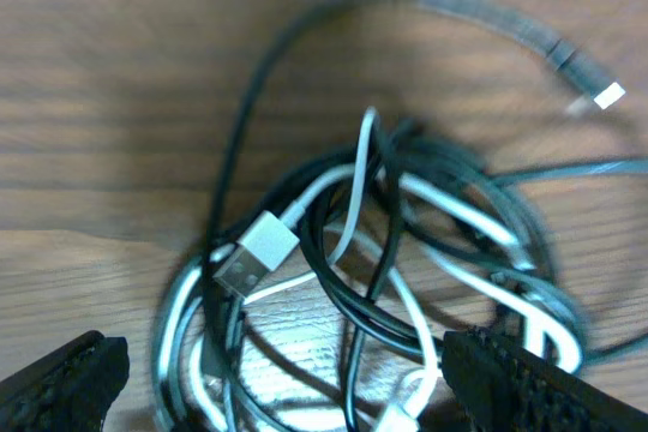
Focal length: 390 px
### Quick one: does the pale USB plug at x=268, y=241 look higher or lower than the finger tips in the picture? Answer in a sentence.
The pale USB plug at x=268, y=241 is higher in the picture.

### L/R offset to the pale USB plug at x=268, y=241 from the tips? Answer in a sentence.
I need to move sideways to line up with the pale USB plug at x=268, y=241, and the move is 0.2 inches left.

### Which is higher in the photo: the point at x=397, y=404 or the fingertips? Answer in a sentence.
The fingertips are higher in the photo.

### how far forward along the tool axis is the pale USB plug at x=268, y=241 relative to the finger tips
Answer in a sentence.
The forward offset of the pale USB plug at x=268, y=241 from the gripper's fingertips along the approach axis is 1.6 inches.

